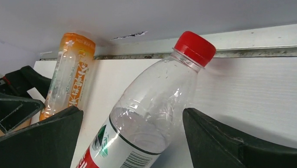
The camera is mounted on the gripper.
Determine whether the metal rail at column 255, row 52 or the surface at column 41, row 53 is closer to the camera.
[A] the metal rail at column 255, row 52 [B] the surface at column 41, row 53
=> [A]
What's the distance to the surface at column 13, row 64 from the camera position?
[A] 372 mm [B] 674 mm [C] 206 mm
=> [B]
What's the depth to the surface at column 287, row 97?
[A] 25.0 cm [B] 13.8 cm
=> [B]
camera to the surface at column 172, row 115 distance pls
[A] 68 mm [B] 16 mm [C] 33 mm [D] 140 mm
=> [D]
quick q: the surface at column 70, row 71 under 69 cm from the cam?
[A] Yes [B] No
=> [A]
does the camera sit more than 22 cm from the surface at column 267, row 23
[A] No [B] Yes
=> [A]
